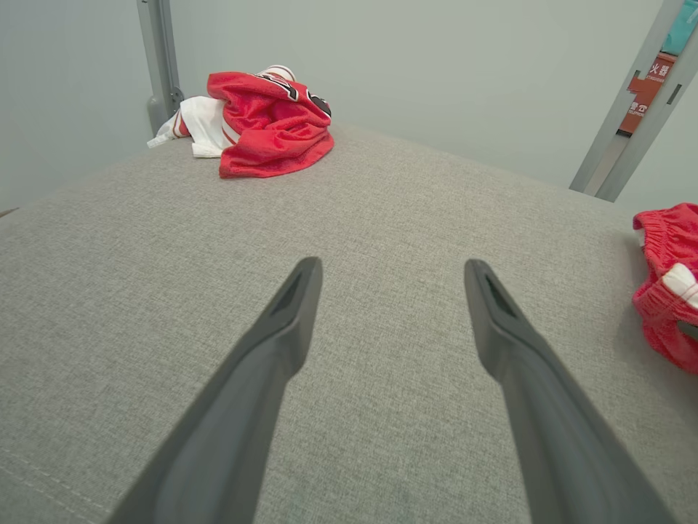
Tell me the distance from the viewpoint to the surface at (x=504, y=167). 28.7 in.
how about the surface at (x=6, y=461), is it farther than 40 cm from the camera No.
